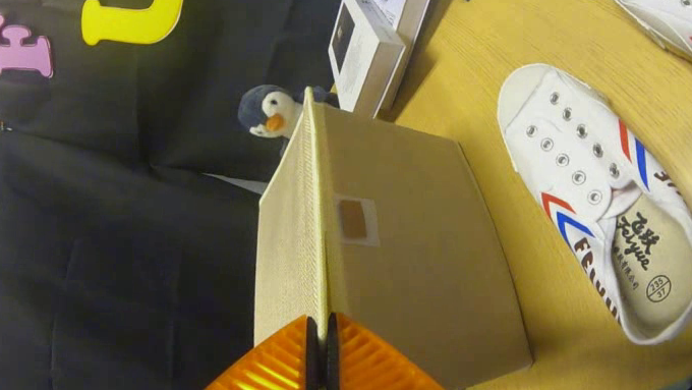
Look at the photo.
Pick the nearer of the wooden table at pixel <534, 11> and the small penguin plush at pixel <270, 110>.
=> wooden table
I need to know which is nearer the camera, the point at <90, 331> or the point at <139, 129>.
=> point at <90, 331>
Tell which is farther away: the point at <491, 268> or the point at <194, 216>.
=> point at <194, 216>
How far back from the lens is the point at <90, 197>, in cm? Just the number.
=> 86.3
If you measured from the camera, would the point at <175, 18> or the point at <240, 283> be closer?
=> point at <175, 18>
